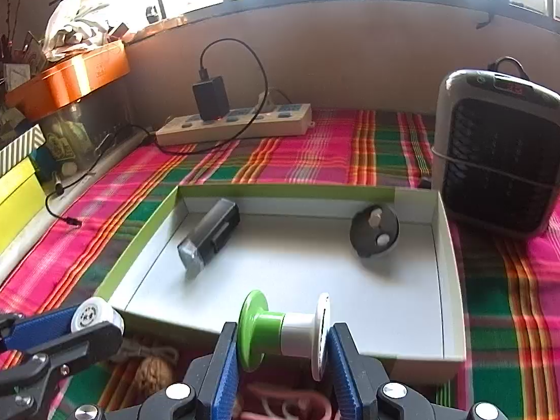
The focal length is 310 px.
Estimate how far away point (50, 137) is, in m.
0.465
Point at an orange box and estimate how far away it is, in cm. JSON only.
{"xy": [65, 83], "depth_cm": 36.8}
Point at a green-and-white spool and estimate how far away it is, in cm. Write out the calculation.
Pixel: (263, 332)
Edges: (237, 327), (325, 337)
Span in the image = √((325 - 237)² + (337 - 327)²) = 89 px
Real span ≈ 3.1 cm
Distance from the camera = focal length × real span / span in the image = 310 × 3.1 / 89 = 10.8 cm
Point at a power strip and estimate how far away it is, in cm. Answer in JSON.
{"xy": [288, 119], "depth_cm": 40.7}
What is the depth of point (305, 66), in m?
0.453
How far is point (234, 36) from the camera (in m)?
0.441
